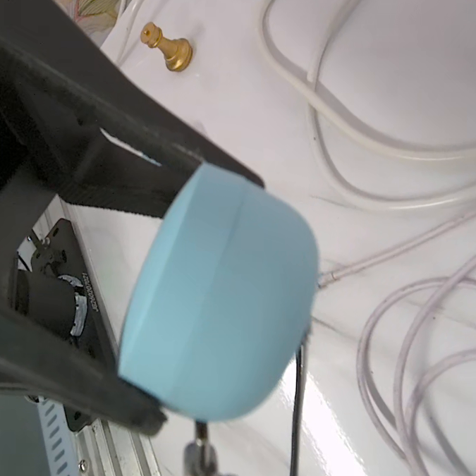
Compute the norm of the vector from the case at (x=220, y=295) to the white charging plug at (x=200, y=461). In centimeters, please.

3.2 cm

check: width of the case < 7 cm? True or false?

true

